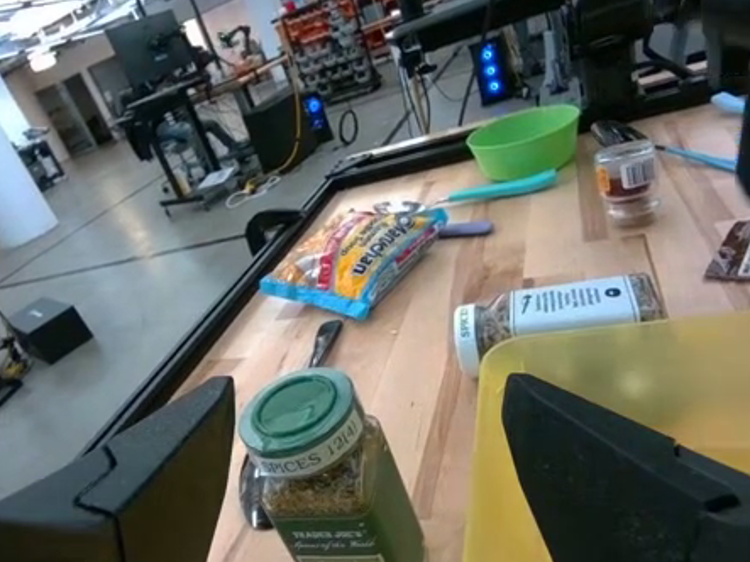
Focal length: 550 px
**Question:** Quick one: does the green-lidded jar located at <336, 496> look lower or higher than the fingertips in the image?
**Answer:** lower

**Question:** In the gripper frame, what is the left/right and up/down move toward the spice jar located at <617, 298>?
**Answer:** 14.8 centimeters right, 4.2 centimeters down

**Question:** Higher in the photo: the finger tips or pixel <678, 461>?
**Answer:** the finger tips

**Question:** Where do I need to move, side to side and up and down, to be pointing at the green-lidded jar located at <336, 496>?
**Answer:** 0.4 centimeters left, 7.9 centimeters down

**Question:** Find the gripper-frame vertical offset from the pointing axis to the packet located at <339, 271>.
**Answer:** 7.9 centimeters down

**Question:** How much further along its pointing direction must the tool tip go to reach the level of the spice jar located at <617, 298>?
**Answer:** ~17.8 centimeters

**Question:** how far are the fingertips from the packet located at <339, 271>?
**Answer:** ~35.8 centimeters

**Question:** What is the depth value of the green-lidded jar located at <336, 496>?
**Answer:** ~19.9 centimeters

